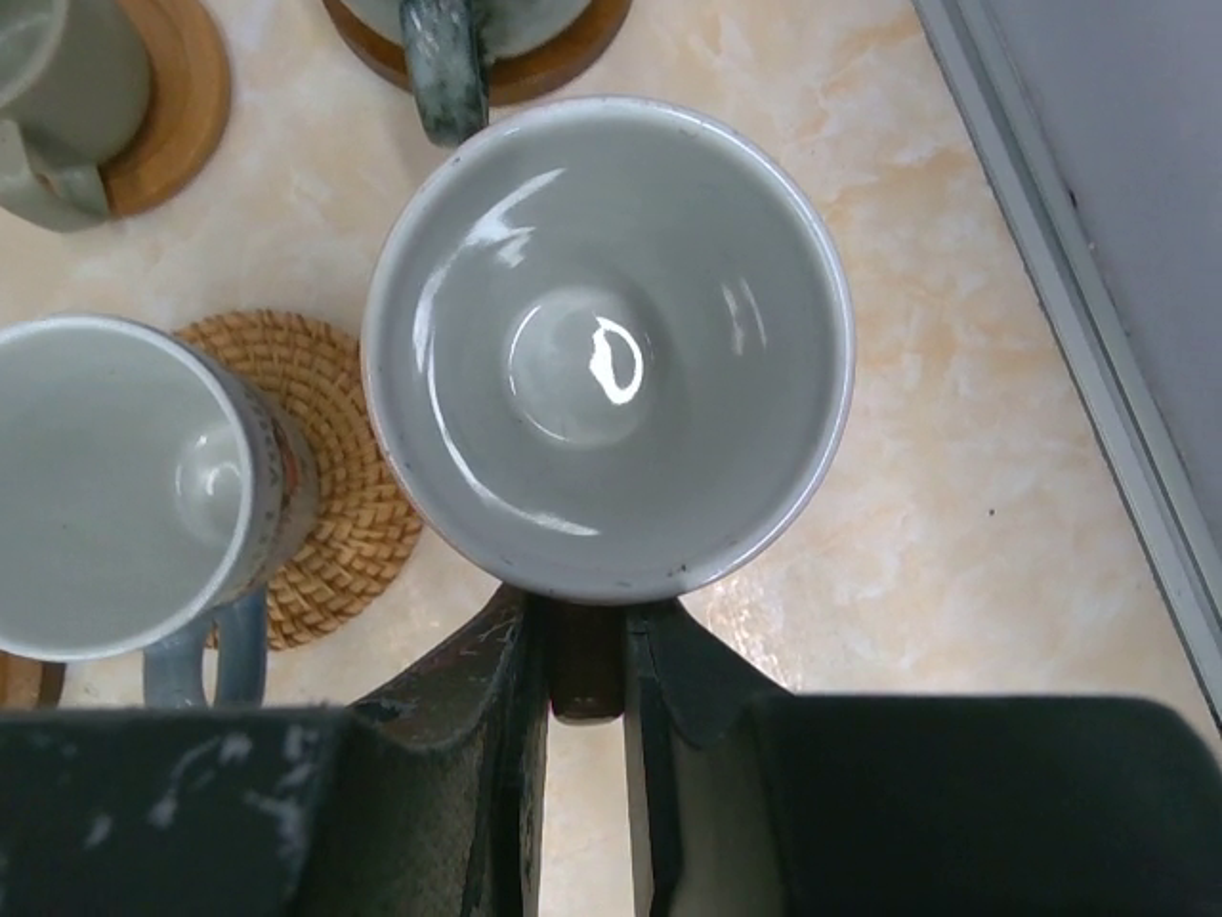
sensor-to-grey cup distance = 12.5 cm
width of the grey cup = 6.6 cm
